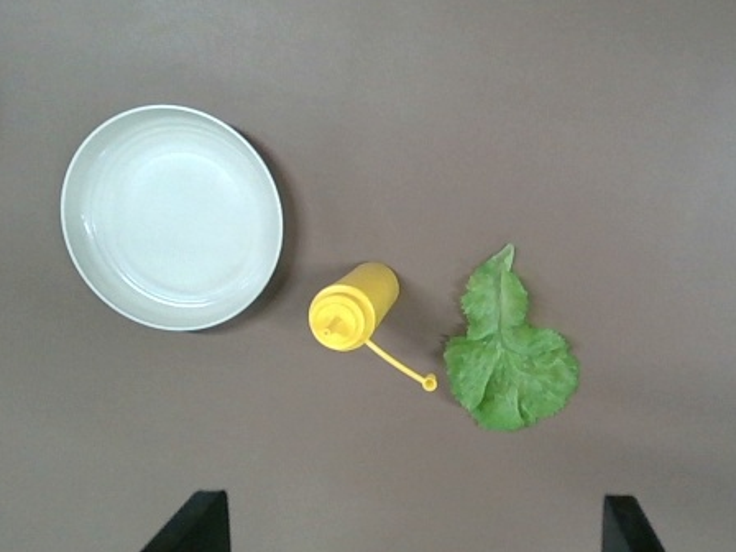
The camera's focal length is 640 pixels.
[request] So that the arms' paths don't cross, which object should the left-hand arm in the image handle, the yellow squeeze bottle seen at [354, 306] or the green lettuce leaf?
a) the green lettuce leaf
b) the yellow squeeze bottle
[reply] b
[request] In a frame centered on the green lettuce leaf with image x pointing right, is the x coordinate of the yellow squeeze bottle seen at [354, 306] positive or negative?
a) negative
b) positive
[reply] a
